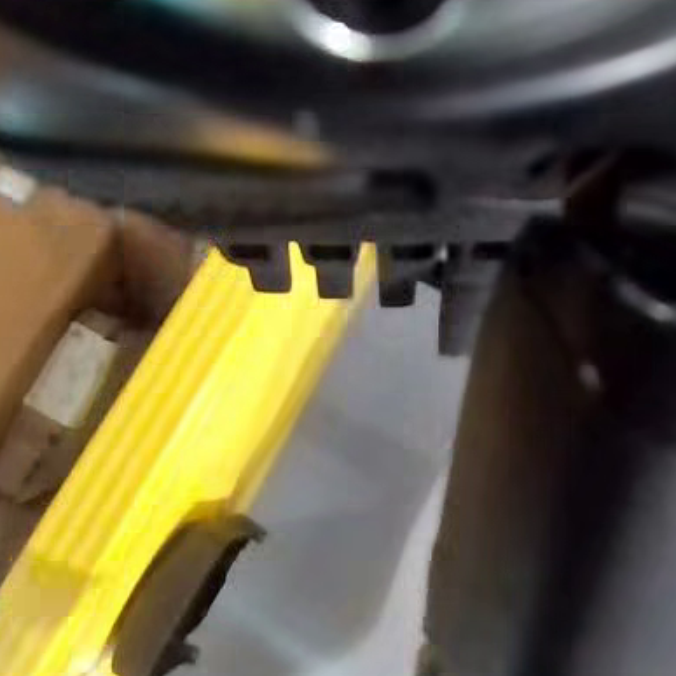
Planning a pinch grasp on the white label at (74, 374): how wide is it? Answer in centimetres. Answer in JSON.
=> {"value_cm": 5.8}
